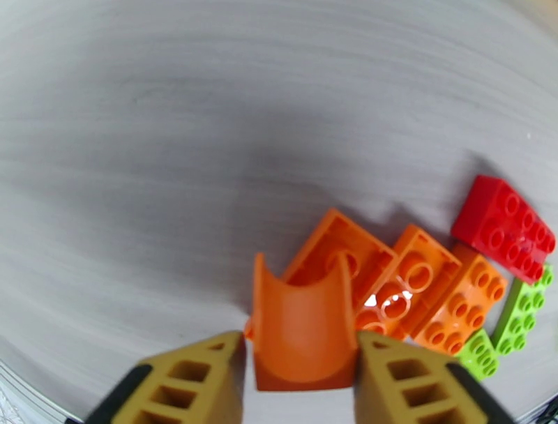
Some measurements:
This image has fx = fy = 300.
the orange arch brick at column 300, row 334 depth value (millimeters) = 85
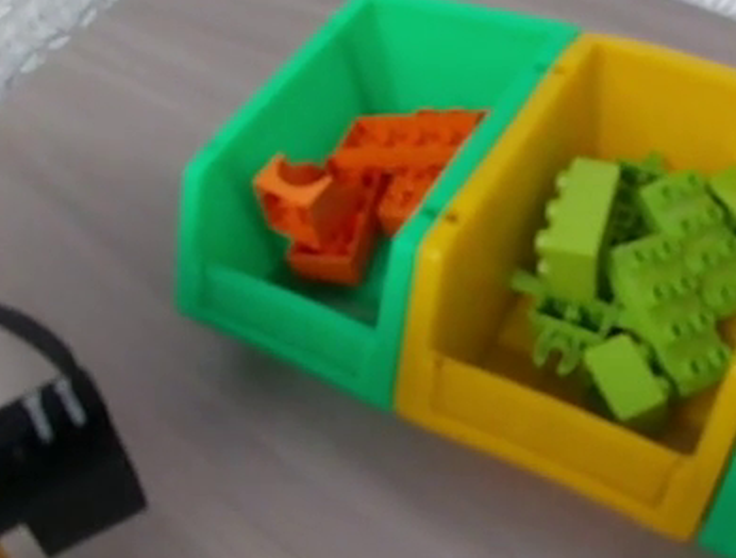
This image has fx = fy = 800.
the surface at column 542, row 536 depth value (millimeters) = 283
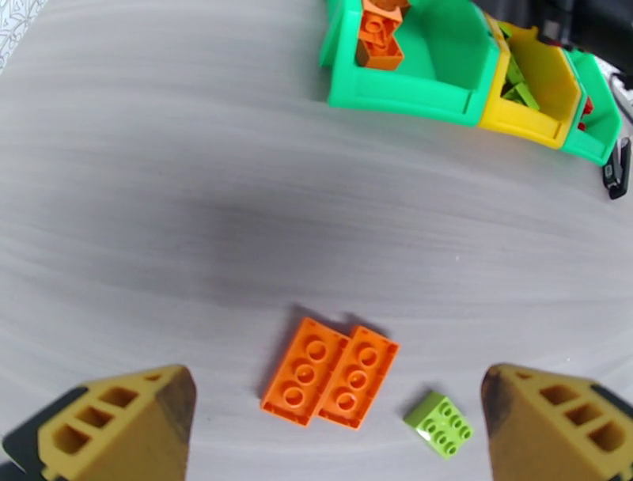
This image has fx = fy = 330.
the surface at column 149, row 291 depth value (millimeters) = 177
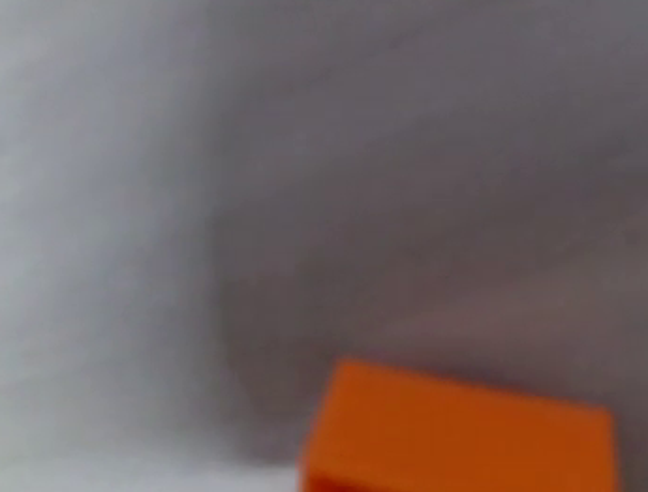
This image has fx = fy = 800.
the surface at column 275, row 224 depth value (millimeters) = 88
